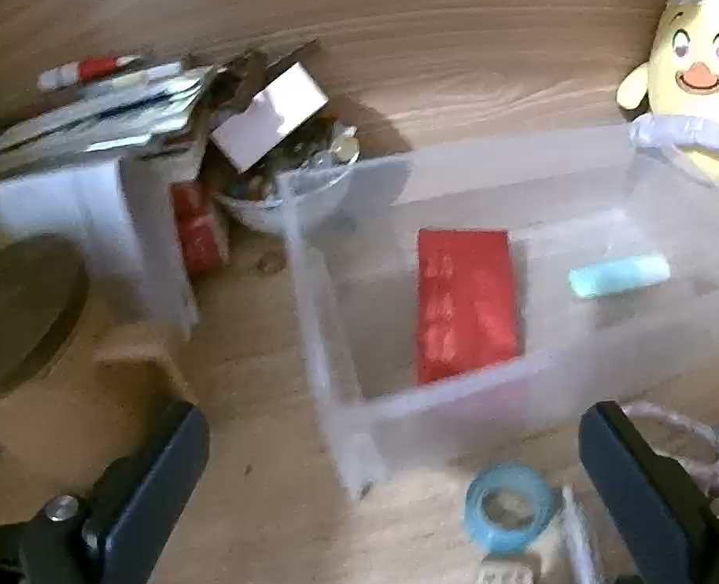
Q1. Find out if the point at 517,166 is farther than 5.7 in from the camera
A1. Yes

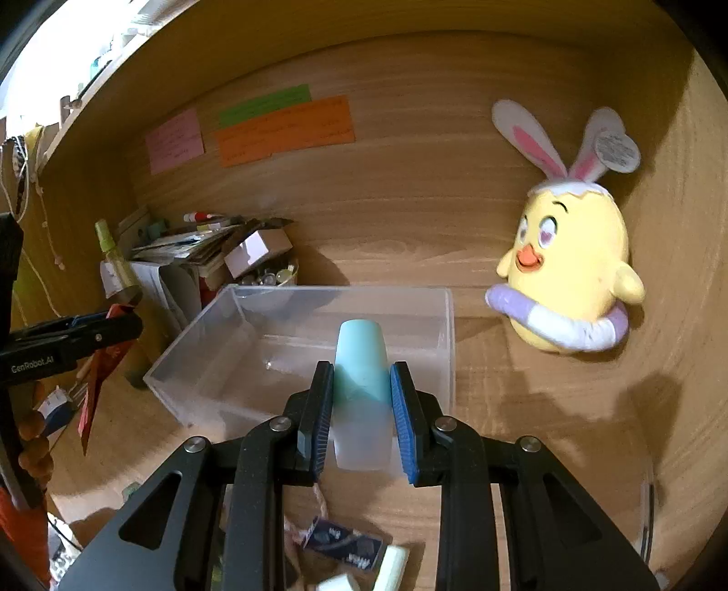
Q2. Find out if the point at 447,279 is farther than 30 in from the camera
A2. No

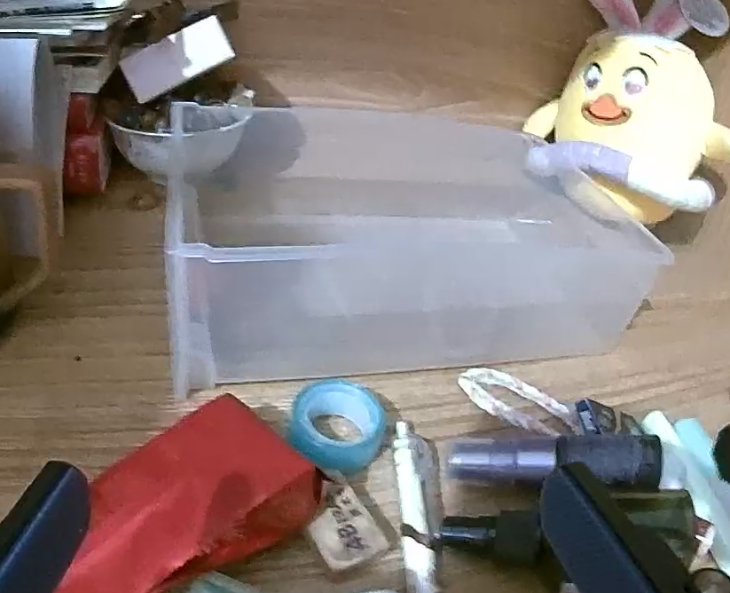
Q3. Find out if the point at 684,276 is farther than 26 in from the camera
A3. No

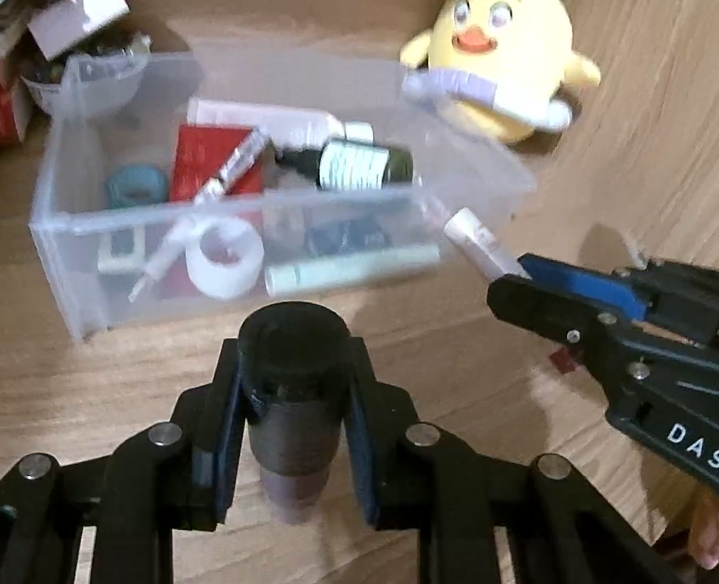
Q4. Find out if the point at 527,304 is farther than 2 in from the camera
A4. Yes

